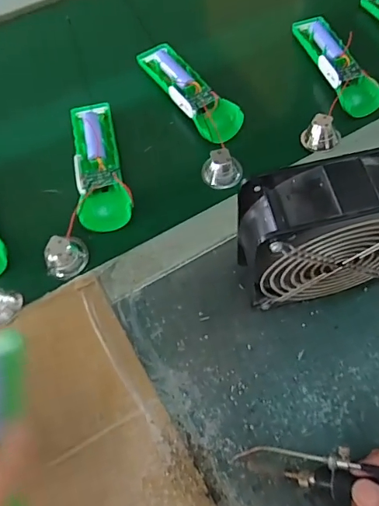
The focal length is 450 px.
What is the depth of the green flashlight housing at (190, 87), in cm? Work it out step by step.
Edge pixels: (147, 50), (234, 137)
Actual span ≈ 14.5 cm
Span in the image = √((234 - 147)² + (137 - 50)²) = 123 px
Distance from the camera = focal length · actual span / span in the image = 450 · 14.5 / 123 = 53.0 cm
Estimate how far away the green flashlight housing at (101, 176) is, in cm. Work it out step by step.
Edge pixels: (98, 104), (106, 232)
Actual span ≈ 14.0 cm
Span in the image = √((106 - 98)² + (232 - 104)²) = 128 px
Distance from the camera = focal length · actual span / span in the image = 450 · 14.0 / 128 = 49.2 cm
